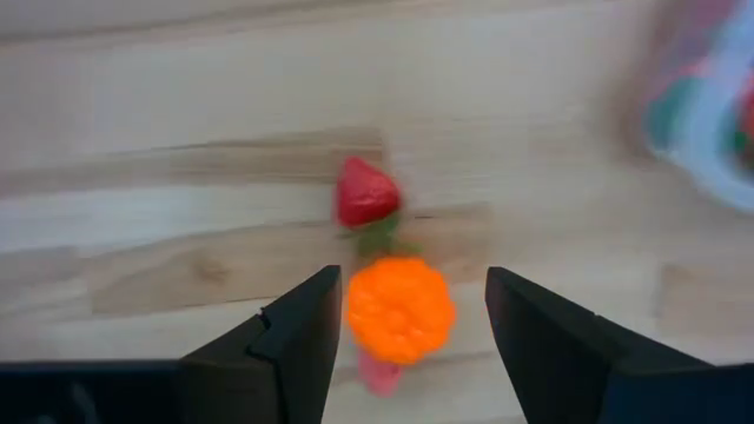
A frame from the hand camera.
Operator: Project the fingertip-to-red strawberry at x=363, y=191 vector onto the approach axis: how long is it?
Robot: 2.6 in.
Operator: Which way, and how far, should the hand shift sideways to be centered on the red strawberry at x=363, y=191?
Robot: 0.7 in left.
